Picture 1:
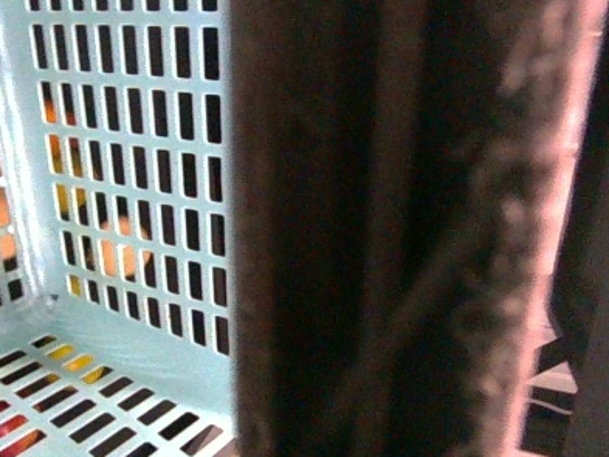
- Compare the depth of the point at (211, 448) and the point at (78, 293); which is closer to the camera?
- The point at (211, 448)
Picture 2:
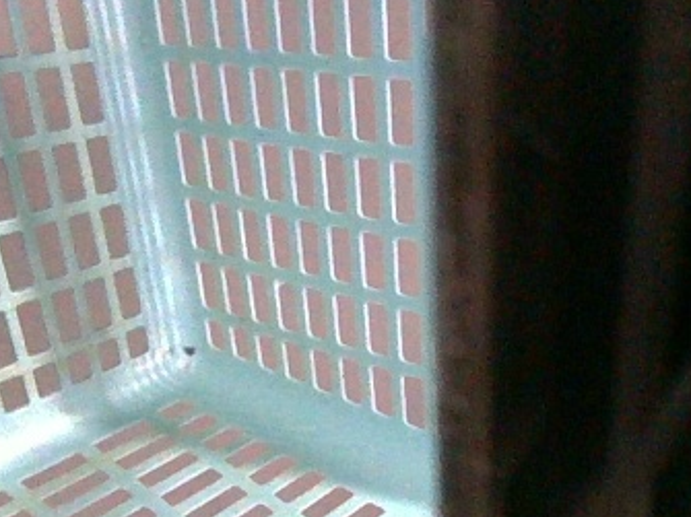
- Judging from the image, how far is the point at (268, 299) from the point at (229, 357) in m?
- 0.040 m
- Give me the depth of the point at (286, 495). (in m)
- 0.304 m
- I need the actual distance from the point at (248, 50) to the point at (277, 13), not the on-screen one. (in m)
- 0.019 m
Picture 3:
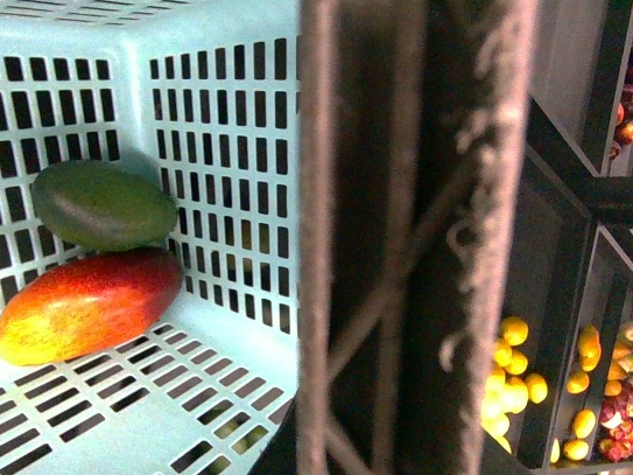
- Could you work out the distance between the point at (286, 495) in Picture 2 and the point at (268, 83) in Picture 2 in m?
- 0.148 m
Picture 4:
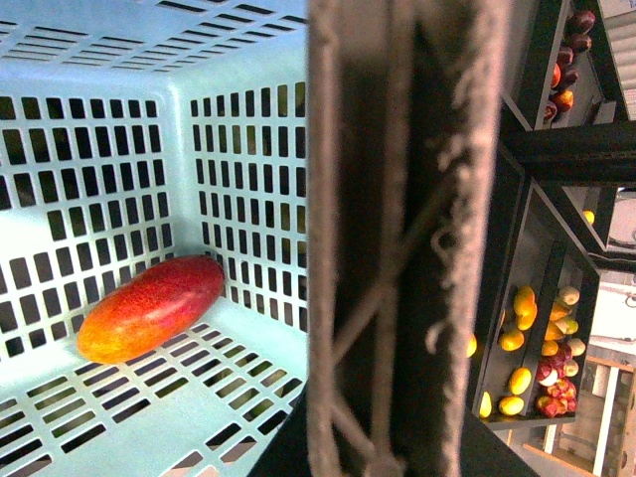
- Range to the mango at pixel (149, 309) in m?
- 0.272 m
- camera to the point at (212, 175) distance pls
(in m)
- 0.311 m
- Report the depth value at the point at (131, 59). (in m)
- 0.272 m
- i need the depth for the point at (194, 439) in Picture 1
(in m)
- 0.282 m
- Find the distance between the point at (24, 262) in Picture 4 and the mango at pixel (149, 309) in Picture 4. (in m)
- 0.081 m
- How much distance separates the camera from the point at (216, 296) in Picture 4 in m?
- 0.314 m
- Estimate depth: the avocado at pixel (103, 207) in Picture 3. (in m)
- 0.260 m
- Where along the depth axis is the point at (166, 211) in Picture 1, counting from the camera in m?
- 0.290 m
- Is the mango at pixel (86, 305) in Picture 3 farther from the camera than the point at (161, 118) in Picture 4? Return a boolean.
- False
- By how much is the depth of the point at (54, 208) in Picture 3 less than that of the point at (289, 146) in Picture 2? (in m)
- 0.052 m
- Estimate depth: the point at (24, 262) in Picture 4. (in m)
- 0.249 m
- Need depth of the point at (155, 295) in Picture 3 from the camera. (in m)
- 0.291 m
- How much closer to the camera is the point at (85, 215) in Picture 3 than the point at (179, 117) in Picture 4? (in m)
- 0.056 m
